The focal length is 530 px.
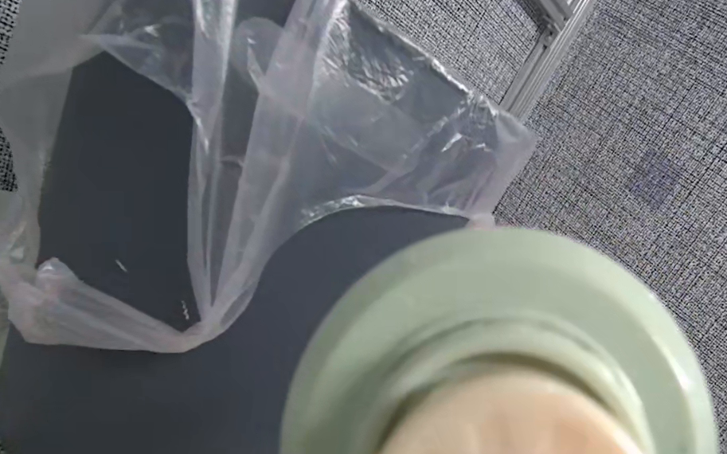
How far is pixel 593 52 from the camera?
835 millimetres

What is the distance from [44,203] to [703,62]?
78.9 cm

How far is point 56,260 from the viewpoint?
0.886 ft

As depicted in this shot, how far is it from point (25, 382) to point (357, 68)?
0.22 m

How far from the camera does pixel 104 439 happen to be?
28.0cm

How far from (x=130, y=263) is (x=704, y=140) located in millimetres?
738

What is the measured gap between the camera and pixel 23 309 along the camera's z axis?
0.26 metres

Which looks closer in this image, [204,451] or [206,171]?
[206,171]

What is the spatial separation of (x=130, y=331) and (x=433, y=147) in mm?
147

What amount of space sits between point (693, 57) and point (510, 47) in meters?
0.27

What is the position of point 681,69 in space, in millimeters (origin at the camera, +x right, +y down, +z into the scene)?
(461, -214, 736)

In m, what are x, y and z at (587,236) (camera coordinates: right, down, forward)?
(0.352, 0.013, 0.789)

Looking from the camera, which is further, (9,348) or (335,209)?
(9,348)

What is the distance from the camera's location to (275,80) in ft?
0.70

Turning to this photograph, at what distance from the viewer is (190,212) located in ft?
0.74

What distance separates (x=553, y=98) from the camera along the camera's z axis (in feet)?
2.85

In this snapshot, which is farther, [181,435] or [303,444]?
[181,435]

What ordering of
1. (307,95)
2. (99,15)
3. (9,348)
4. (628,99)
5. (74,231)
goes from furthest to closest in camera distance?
(628,99)
(9,348)
(74,231)
(99,15)
(307,95)

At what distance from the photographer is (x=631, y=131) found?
0.77m

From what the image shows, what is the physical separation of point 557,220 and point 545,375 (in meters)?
0.83

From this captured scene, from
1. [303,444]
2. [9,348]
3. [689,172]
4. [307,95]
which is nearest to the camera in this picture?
[303,444]

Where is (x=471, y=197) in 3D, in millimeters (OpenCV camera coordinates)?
(53, -12, 248)

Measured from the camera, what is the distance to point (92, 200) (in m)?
0.26
